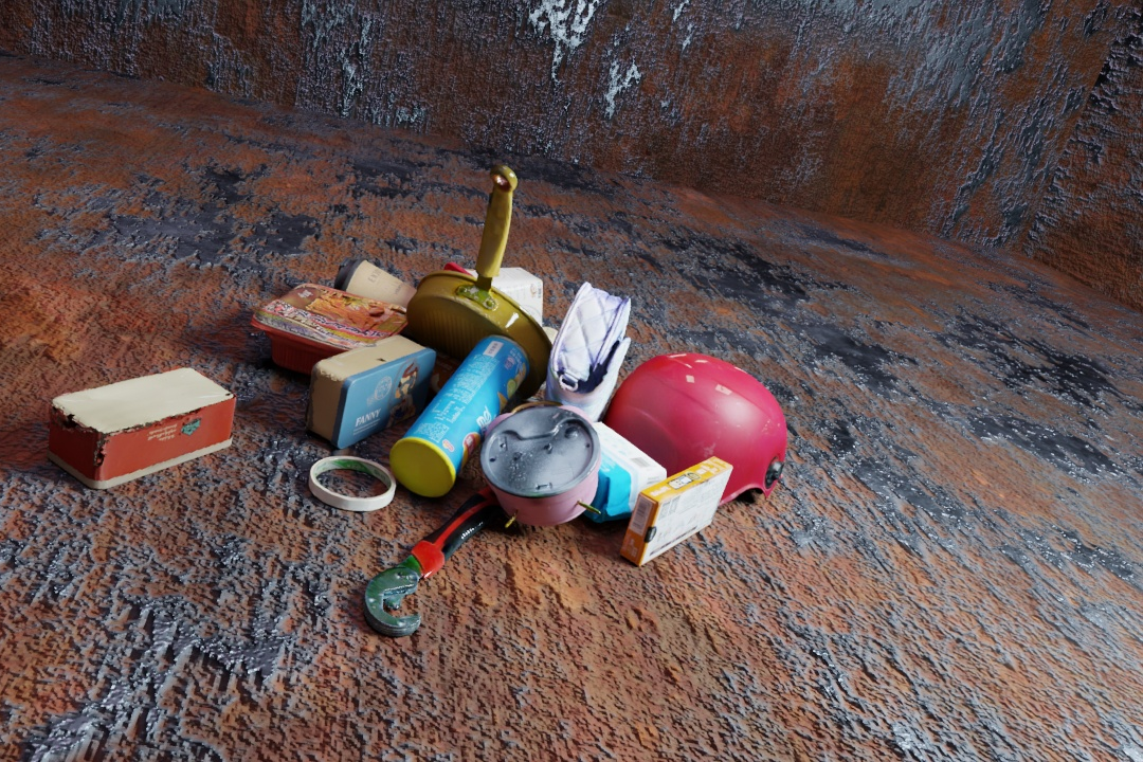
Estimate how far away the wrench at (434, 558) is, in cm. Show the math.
Edge pixels: (483, 488), (378, 632)
Physical size parallel to the image plane: about 16.4 cm
Size in pixels = sqrt((483 - 378)^2 + (632 - 488)^2) = 178 px
Focal length: about 970 px
Depth = focal length * physical size / size in pixels = 970 * 16.4 / 178 = 89.4 cm
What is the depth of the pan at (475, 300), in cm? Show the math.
Edge pixels: (495, 165), (528, 397)
Physical size parallel to the image plane: about 26.9 cm
Size in pixels = sqrt((528 - 495)^2 + (397 - 165)^2) = 234 px
Depth = focal length * physical size / size in pixels = 970 * 26.9 / 234 = 111.5 cm
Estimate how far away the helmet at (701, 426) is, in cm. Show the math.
Edge pixels: (620, 383), (782, 471)
Physical size parallel to the image plane: about 21.8 cm
Size in pixels = sqrt((782 - 620)^2 + (471 - 383)^2) = 184 px
Depth = focal length * physical size / size in pixels = 970 * 21.8 / 184 = 114.9 cm
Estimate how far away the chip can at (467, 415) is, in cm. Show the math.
Edge pixels: (520, 346), (404, 486)
Physical size parallel to the image plane: about 19.4 cm
Size in pixels = sqrt((520 - 404)^2 + (486 - 346)^2) = 182 px
Depth = focal length * physical size / size in pixels = 970 * 19.4 / 182 = 103.4 cm
